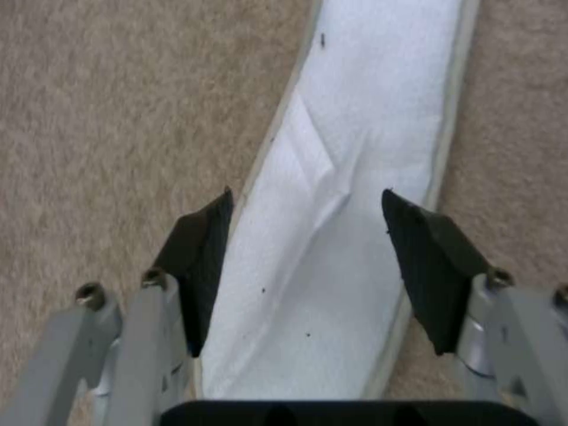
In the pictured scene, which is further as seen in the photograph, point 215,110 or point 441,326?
point 215,110

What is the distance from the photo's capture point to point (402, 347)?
0.469ft

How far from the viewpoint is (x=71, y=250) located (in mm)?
221

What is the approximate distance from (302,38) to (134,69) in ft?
0.430

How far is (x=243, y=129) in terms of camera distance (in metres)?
0.179

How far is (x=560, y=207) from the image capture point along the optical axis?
4.92 inches

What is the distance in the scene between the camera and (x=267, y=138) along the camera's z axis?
0.172 meters

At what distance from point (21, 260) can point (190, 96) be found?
19.1 cm

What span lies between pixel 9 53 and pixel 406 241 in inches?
14.22

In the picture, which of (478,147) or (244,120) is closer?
(478,147)

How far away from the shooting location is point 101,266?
8.27 inches

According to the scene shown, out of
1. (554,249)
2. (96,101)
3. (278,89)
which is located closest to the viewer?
(554,249)

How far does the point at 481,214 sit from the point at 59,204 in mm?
294

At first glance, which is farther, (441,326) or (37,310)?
(37,310)

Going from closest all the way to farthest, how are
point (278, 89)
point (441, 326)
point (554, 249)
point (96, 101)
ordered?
point (441, 326), point (554, 249), point (278, 89), point (96, 101)

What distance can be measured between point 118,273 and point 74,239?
51 millimetres

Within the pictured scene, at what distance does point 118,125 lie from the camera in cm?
21.4

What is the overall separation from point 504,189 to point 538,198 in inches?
0.53

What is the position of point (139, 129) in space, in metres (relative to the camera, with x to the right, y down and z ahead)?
(-0.106, -0.044, 0.206)

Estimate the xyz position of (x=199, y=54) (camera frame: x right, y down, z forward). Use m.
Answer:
(-0.058, -0.080, 0.193)

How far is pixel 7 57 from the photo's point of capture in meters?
0.264

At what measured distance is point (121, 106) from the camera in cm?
21.3

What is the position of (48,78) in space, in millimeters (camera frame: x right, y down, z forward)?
(-205, -86, 243)
